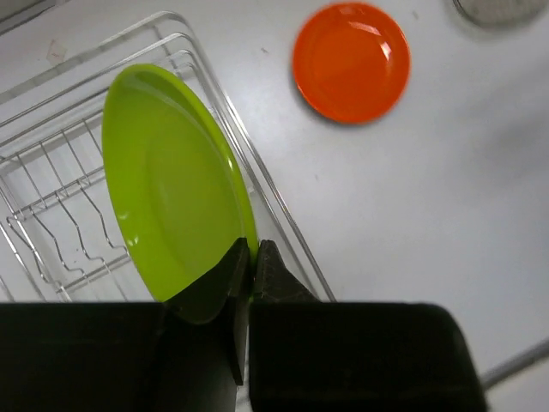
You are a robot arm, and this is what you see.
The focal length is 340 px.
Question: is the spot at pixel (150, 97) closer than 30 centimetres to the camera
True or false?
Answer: True.

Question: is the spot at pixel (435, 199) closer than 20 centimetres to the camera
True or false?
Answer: False.

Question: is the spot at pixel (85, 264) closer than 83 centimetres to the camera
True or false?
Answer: True.

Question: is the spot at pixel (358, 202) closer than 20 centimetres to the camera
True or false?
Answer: False.

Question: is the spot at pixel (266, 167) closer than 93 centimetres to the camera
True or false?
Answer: True.

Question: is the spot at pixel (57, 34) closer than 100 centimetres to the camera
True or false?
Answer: True.

